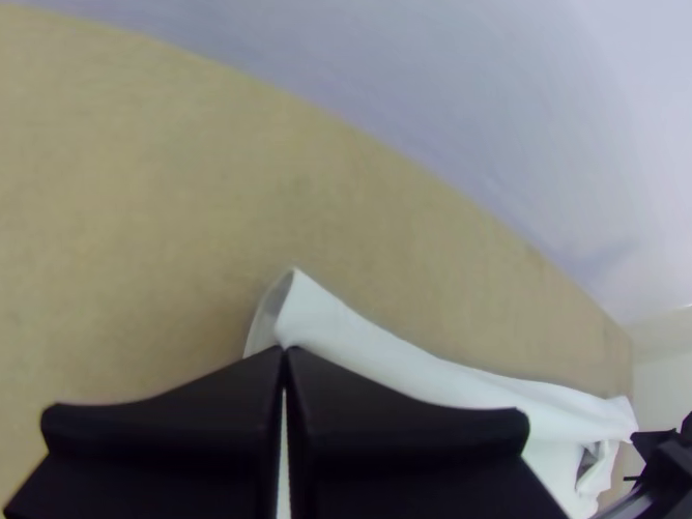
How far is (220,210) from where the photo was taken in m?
0.18

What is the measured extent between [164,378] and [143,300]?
38 millimetres

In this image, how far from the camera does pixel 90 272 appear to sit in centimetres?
13.3

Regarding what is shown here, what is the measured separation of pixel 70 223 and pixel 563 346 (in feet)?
1.55

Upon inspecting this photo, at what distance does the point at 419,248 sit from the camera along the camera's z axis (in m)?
0.25

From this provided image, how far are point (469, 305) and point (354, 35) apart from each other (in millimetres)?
263

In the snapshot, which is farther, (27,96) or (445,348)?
(445,348)

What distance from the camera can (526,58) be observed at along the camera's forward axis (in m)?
0.28

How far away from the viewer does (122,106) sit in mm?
160

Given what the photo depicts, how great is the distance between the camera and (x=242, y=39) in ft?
0.99

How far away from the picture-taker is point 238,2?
0.26 m

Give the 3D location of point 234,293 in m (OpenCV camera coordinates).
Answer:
(-0.055, 0.017, 0.171)

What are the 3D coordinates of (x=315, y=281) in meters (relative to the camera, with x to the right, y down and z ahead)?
(-0.017, 0.012, 0.198)

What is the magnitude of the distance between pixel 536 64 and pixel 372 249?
270 mm

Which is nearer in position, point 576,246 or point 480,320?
point 480,320

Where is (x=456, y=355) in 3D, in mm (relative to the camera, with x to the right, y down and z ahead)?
(83, 69, 248)

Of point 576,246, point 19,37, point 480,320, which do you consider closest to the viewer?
point 19,37

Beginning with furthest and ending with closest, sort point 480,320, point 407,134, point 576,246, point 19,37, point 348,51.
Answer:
point 576,246 → point 407,134 → point 348,51 → point 480,320 → point 19,37

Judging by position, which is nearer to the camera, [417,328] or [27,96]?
[27,96]

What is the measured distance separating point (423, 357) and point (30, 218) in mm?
242

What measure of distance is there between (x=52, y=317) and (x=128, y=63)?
0.523 feet

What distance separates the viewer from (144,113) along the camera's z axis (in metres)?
0.17

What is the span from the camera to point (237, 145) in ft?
0.64
